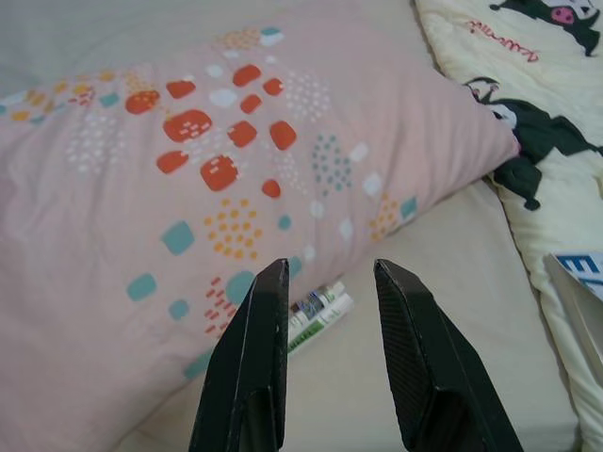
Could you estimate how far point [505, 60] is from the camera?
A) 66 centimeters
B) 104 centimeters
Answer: A
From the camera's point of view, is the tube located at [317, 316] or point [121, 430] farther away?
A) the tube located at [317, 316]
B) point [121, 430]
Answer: A
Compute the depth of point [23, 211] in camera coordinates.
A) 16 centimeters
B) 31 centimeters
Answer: B
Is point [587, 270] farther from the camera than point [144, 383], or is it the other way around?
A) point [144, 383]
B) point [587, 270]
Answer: B
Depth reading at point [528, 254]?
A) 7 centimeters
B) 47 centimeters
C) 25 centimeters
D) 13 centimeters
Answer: B
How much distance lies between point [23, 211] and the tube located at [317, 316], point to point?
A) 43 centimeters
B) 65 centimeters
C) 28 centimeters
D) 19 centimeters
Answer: C
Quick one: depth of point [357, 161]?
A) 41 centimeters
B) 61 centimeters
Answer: A
